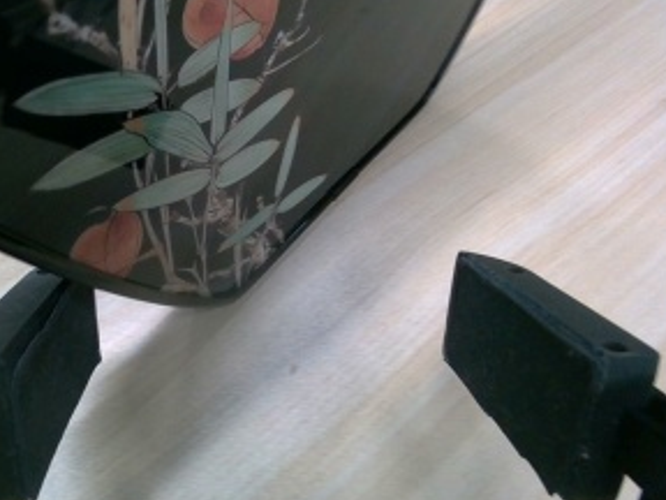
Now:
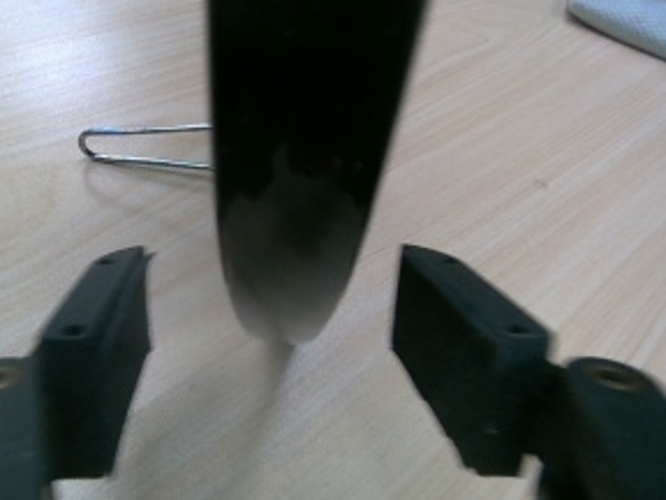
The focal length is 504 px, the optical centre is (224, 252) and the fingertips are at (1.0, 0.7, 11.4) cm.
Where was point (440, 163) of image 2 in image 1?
[544, 89]
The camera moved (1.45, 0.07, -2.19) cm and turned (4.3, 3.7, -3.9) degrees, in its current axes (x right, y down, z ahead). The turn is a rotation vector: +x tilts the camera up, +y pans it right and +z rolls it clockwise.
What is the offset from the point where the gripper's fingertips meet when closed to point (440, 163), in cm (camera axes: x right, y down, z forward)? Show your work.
In image 1: (544, 89)
Lens distortion: small
Without the rotation = (544, 89) rotated by (-4.3, -3.7, 3.9) degrees = (503, 155)
Shift in x = 503 - 440 = 63 px
Pixels from centre = 503 - 224 = 279 px
Depth = (focal length × move right - pixels from centre × move ahead) / shift = (504 × 1.45 - 279 × (-2.19)) / 63 = (730.8 - (-611.01)) / 63 = 1341.81 / 63 = 21.3 cm
Right of the camera = (x - centre x) × depth / focal length = (440 - 224) × 21.3 / 504 = 9.1 cm
Down from the camera = (y - centre y) × depth / focal length = (163 - 252) × 21.3 / 504 = -3.8 cm
Offset = (right, down, depth) - fingertips = (9.1, -3.8, 21.3) - (1.0, 0.7, 11.4) = (8.1, -4.5, 9.9) cm
Between the fingers? no
